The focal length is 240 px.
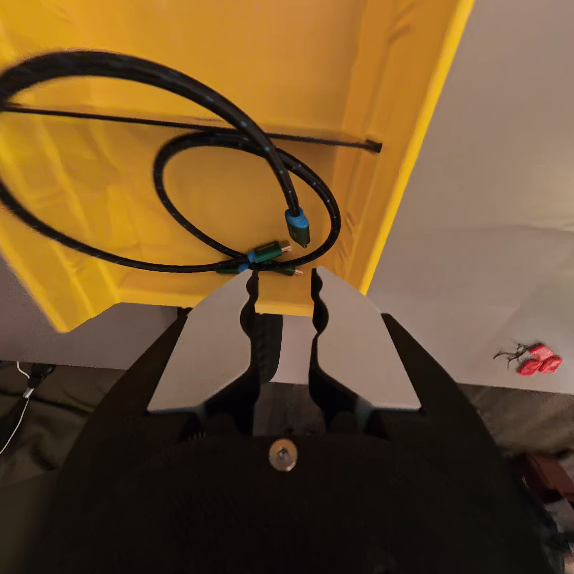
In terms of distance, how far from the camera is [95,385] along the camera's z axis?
1.391 ft

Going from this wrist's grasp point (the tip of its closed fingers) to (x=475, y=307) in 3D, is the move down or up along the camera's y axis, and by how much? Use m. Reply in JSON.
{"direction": "down", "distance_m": 0.032}

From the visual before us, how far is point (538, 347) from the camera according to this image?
0.373 meters

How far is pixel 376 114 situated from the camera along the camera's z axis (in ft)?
0.429

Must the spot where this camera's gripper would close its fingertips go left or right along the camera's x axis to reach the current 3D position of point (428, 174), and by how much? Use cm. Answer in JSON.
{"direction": "right", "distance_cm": 12.1}

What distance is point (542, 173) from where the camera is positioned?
0.663ft

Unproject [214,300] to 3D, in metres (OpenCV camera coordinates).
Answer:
(-0.031, 0.006, 0.103)

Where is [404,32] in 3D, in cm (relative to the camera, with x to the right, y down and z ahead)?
(5.2, -11.3, 10.7)

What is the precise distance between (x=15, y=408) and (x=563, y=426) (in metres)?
3.144

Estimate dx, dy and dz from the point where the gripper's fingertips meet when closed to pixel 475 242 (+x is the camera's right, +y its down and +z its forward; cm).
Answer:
(19.0, -3.7, 9.5)

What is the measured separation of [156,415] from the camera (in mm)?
62

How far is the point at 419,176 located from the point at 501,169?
67 mm

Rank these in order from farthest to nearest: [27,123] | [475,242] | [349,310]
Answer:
[475,242] > [27,123] > [349,310]

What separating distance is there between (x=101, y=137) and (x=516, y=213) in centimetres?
36.0

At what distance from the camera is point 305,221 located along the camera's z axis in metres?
0.161

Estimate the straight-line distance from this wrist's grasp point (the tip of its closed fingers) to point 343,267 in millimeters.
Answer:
55

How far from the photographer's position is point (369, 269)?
142 millimetres

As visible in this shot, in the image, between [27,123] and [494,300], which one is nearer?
[27,123]

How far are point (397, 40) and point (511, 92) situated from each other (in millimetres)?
124

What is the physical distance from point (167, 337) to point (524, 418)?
271.9 centimetres

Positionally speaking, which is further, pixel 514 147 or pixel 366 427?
pixel 514 147

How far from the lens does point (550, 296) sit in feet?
1.031

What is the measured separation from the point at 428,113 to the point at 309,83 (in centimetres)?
11.0

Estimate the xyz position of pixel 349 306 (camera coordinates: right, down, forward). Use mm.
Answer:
(26, 8, 100)

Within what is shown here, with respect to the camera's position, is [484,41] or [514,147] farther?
[514,147]

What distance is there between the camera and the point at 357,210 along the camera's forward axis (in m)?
0.154

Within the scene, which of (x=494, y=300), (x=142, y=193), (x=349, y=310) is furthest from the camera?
(x=494, y=300)
